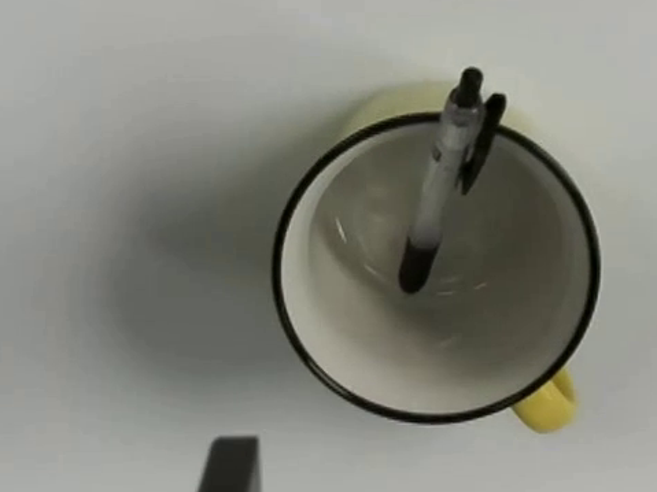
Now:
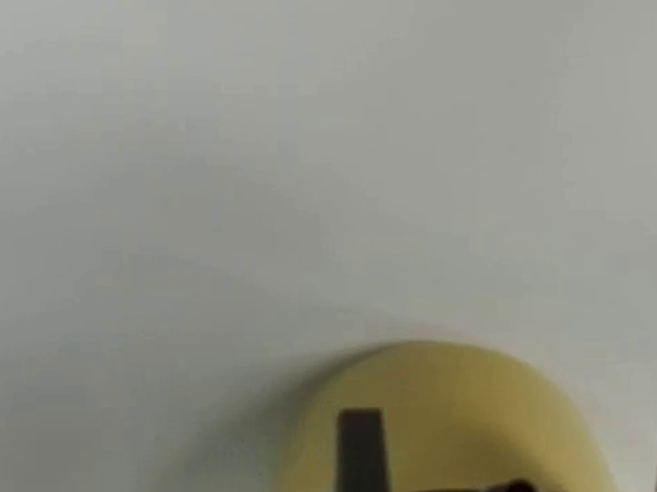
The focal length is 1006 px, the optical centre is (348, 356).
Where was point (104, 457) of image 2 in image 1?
[189, 164]
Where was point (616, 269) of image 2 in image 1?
[570, 25]
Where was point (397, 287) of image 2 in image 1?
[410, 33]
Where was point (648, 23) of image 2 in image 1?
out of view
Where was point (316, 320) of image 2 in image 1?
[350, 58]
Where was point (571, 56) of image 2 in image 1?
out of view
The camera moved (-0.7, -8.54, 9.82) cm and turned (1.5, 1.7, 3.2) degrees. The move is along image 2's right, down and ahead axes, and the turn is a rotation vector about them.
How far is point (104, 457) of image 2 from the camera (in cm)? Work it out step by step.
Match in image 1: (189, 164)
Lens distortion: small
With the camera's turn undone = (189, 164) rotated by (-1.5, -1.7, -3.2) degrees = (149, 200)
Parallax in y = 200 - 457 = -257 px
Pixels from centre = 200 - 356 = -156 px
Depth = (focal length · move down - pixels from centre · move ahead) / parallax = (1006 · (-8.54) - (-156) · 9.82) / (-257) = (-8591.24 - (-1531.92)) / (-257) = -7059.32 / (-257) = 27.5 cm
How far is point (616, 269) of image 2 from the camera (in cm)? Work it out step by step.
Match in image 1: (570, 25)
Lens distortion: small
With the camera's turn undone = (570, 25) rotated by (-1.5, -1.7, -3.2) degrees = (519, 45)
Parallax in y = 45 - 269 = -224 px
Pixels from centre = 45 - 356 = -311 px
Depth = (focal length · move down - pixels from centre · move ahead) / parallax = (1006 · (-8.54) - (-311) · 9.82) / (-224) = (-8591.24 - (-3054.02)) / (-224) = -5537.22 / (-224) = 24.7 cm
